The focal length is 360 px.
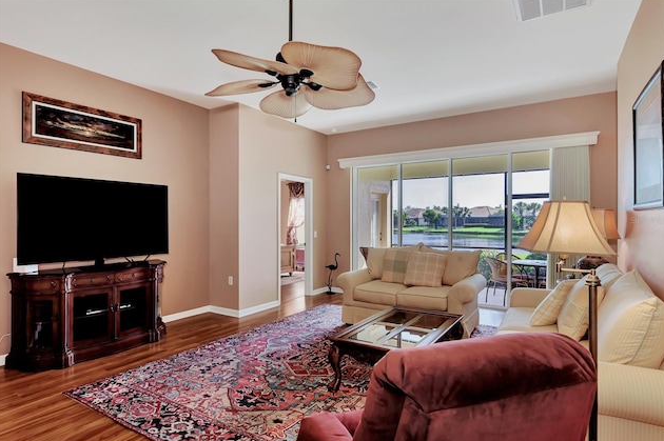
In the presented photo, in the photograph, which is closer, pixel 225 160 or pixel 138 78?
pixel 138 78

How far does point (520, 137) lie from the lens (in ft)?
16.9

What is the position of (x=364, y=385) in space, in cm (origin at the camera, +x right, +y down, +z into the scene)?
(26, 132, 289)

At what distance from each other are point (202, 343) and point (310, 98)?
2782mm

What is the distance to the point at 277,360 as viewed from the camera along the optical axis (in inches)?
133

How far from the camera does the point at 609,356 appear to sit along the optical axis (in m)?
1.76

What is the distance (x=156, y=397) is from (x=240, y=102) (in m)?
3.73

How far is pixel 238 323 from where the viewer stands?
4651 millimetres

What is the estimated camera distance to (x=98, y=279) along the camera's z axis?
3515 millimetres

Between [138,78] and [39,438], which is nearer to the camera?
[39,438]

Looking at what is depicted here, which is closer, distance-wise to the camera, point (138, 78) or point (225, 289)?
point (138, 78)

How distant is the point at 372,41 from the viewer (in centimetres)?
330

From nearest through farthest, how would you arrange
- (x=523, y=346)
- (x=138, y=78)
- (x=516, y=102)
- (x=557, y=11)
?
1. (x=523, y=346)
2. (x=557, y=11)
3. (x=138, y=78)
4. (x=516, y=102)

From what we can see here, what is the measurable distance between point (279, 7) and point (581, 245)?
2560mm

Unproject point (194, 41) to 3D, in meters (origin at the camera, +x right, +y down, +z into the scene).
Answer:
(-1.24, -1.61, 3.24)

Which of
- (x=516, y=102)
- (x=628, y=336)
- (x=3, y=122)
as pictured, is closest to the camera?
(x=628, y=336)

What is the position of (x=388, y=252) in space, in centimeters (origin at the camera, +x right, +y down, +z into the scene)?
(75, 42, 484)

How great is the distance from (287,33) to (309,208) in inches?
145

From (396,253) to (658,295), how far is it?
2791 millimetres

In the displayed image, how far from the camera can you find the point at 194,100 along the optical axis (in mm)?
4879

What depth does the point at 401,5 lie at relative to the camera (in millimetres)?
2732

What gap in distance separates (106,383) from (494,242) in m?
5.02

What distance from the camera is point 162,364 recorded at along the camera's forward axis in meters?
3.29
